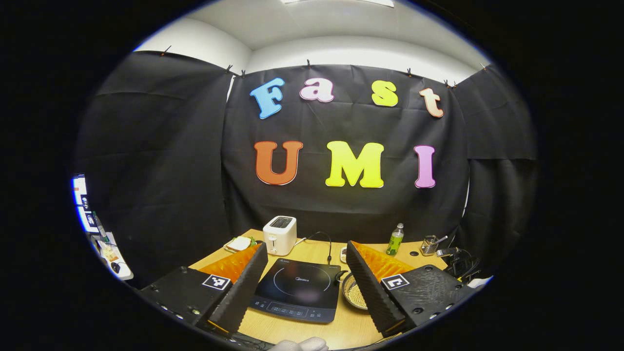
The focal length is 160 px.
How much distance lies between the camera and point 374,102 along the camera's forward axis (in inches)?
31.70

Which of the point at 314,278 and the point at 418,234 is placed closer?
the point at 314,278

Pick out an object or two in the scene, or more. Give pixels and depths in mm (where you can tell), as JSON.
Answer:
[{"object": "white toaster", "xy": [280, 235], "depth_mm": 583}, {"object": "pot", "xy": [355, 292]}, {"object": "sandwich", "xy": [238, 243], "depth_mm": 590}, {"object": "cooktop", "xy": [297, 287], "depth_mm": 364}]

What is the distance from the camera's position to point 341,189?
85.4 centimetres

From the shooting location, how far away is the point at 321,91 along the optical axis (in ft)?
2.79

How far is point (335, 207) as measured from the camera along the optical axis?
33.96 inches

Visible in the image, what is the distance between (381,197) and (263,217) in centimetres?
73.8

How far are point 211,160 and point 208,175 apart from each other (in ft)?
0.36

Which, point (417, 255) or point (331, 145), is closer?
point (417, 255)

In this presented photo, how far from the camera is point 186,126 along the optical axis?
652mm

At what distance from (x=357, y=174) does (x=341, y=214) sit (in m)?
0.28

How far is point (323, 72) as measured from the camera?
832 mm

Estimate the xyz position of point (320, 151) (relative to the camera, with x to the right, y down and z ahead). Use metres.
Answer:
(0.060, -0.168, 0.870)

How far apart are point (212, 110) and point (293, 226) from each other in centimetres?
95.1

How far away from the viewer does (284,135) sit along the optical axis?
904mm

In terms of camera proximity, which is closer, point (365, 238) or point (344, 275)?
point (344, 275)

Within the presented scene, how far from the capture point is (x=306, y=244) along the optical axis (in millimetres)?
720

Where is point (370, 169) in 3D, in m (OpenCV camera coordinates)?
(0.340, -0.051, 0.826)
